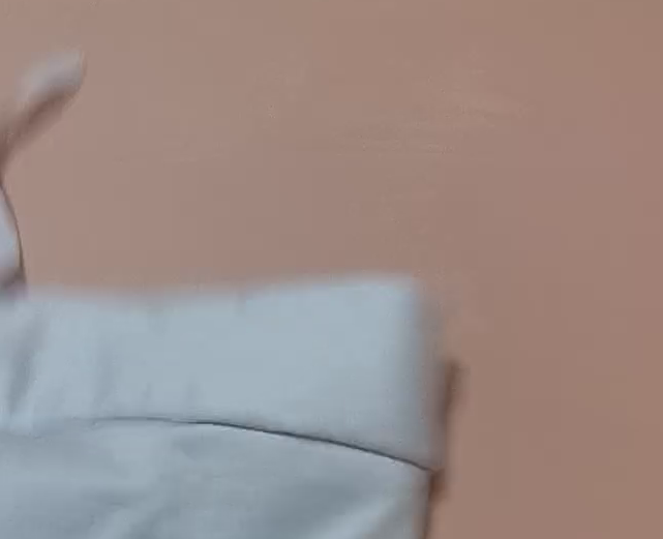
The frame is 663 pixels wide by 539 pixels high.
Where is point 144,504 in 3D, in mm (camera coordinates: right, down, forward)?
(-34, 43, 106)

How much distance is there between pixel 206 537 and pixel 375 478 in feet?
0.11

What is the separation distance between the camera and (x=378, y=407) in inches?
4.54

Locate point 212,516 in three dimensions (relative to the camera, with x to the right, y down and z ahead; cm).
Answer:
(-2.1, 4.4, 10.6)

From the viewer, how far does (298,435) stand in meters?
0.11

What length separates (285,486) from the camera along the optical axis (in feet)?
0.35

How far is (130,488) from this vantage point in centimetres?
10.7

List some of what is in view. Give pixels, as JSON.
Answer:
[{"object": "pink sheet", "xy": [611, 99]}]

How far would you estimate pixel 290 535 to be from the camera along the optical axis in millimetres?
106

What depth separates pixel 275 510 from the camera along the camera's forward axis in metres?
0.11

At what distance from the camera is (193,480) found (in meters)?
0.11

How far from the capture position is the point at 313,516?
0.11 m
